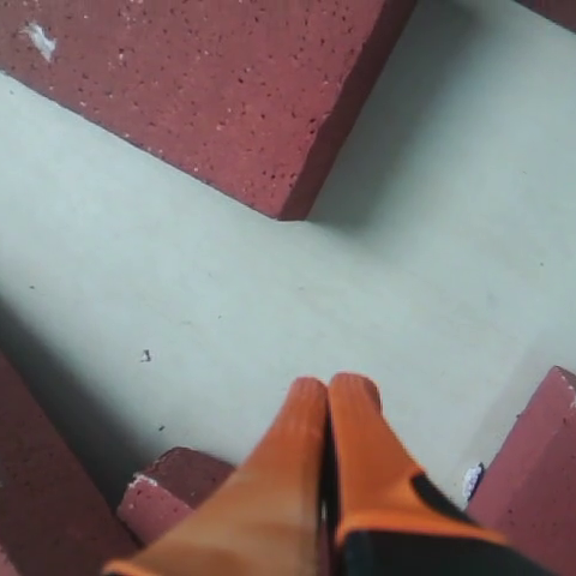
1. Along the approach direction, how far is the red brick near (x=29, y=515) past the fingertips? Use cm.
7.4 cm
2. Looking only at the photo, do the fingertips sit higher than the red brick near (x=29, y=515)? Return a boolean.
true
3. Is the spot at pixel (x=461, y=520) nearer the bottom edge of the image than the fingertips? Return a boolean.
true
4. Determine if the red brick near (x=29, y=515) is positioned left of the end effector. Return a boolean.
true
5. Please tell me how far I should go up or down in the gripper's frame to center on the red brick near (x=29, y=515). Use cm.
down by 9.3 cm
